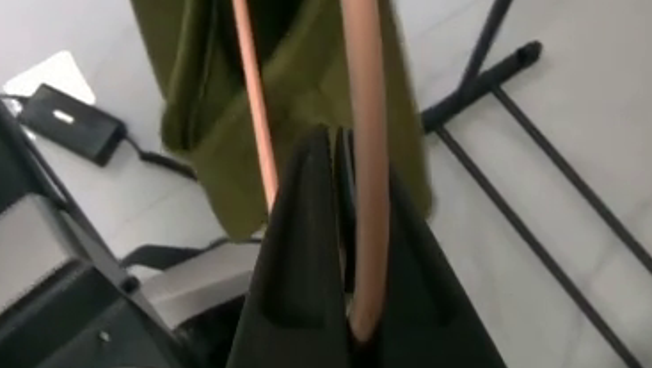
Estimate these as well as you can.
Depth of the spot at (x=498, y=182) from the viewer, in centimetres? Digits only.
112.1
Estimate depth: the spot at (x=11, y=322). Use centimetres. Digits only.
32.8
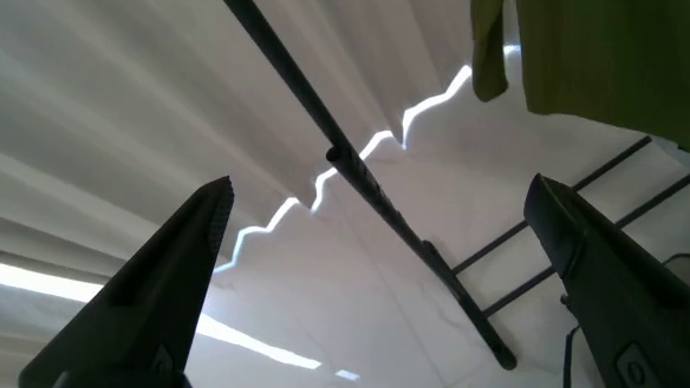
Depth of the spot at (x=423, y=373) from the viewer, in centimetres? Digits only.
101.5
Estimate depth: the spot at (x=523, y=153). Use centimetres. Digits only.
119.0
